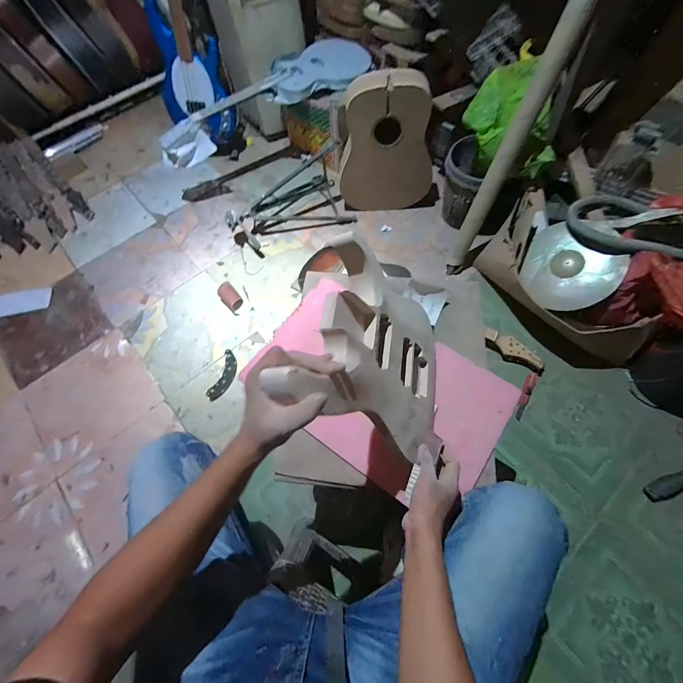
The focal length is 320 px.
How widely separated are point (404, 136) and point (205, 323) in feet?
3.333

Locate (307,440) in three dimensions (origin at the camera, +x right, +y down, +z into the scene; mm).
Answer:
(-73, 213, 686)

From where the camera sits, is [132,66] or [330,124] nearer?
[330,124]

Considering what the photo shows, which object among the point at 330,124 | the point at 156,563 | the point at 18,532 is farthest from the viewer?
the point at 330,124

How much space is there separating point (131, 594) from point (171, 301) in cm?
119.9

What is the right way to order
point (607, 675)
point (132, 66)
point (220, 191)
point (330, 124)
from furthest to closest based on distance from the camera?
point (132, 66) > point (220, 191) > point (330, 124) > point (607, 675)

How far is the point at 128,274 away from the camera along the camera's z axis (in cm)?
135.7

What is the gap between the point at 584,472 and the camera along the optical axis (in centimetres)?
97.8

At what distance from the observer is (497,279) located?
110.7cm

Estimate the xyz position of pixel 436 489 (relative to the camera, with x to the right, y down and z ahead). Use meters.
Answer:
(0.136, 0.212, 0.459)

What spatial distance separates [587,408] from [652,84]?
1037 millimetres

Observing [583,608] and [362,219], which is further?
[362,219]

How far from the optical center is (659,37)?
92.7cm

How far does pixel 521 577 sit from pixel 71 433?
136.0 centimetres

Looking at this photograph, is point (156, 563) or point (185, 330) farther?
point (185, 330)

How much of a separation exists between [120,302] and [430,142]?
1513 millimetres

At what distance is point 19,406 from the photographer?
3.753ft

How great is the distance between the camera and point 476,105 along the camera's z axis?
3.393 ft

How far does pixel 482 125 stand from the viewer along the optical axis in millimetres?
1027

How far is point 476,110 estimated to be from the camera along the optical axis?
40.65 inches

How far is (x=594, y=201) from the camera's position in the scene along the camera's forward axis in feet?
3.450

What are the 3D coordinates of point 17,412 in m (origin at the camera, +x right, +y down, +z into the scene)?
(-1.141, 0.251, 1.131)

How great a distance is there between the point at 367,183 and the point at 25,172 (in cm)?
159.9
